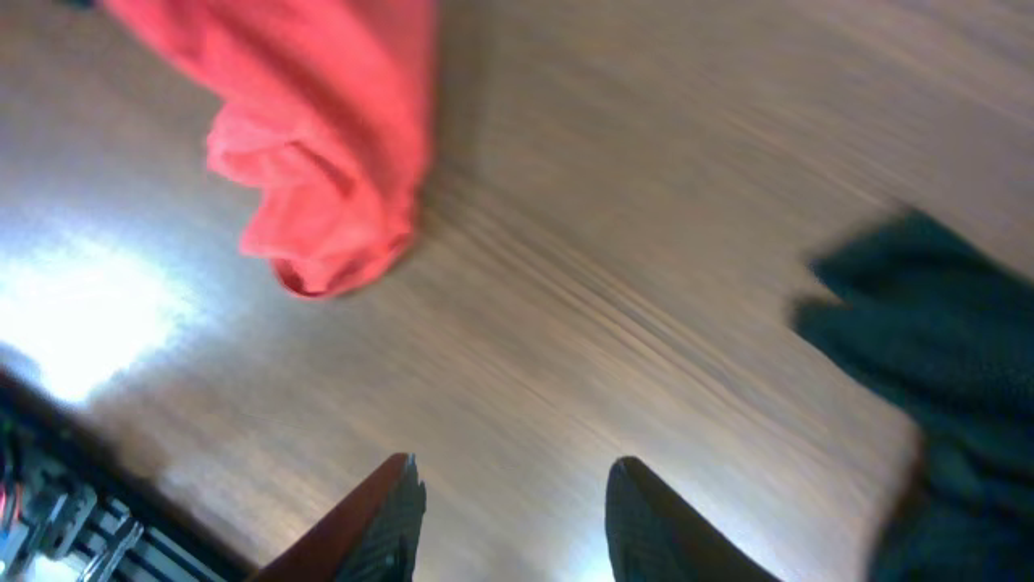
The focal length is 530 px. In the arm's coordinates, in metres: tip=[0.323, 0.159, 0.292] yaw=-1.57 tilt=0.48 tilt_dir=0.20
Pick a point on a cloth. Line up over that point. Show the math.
Cloth: at (314, 65)
Spot straight below the gripper: (555, 353)
Offset right in the picture ≈ -0.164 m
Offset up in the picture ≈ 0.196 m
Picture right, in the arm's axes = (cos(yaw), sin(yaw)) = (cos(-1.57), sin(-1.57)) = (0.001, -1.000)
Picture up, in the arm's axes = (-sin(yaw), cos(yaw)) = (1.000, 0.001)
Move = offset right × picture right + offset up × picture up = -0.164 × (0.001, -1.000) + 0.196 × (1.000, 0.001) = (0.196, 0.164) m
Goal = tip + move = (0.323, 0.159) + (0.196, 0.164) = (0.519, 0.323) m
Distance to move = √(0.196² + 0.164²) = 0.256 m
Lined up before the move (within 0.02 m)? 0.256 ≥ 0.02, so no
